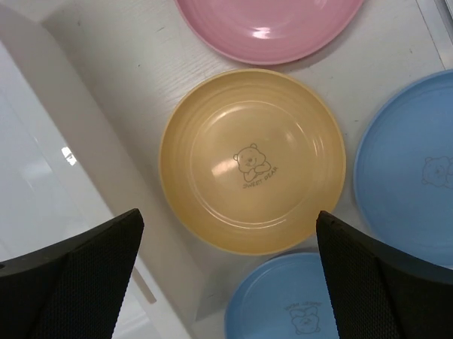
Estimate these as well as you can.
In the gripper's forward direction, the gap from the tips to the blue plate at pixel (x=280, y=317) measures 0.02 m.
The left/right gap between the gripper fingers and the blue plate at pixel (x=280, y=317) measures 0.05 m to the right.
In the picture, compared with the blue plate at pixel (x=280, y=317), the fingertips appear higher.
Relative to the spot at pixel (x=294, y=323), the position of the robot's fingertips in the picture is higher.
